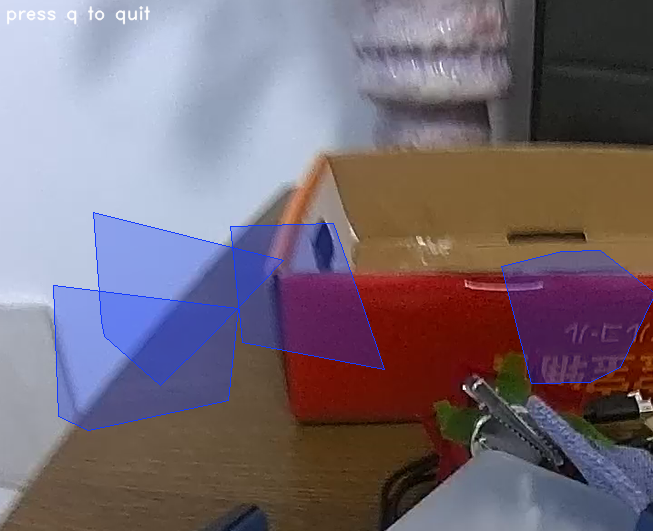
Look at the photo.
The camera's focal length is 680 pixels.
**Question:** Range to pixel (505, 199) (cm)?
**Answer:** roughly 47.0 cm

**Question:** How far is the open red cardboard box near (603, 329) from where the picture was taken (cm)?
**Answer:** roughly 25.7 cm

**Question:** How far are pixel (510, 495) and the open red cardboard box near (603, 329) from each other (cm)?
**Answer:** roughly 10.7 cm

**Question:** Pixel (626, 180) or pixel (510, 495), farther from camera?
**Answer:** pixel (626, 180)

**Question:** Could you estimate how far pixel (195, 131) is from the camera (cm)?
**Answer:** roughly 70.2 cm

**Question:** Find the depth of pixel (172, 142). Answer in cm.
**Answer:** roughly 71.3 cm

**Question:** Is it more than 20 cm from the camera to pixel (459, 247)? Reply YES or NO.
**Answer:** YES

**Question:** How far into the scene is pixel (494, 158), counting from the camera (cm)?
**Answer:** roughly 46.0 cm

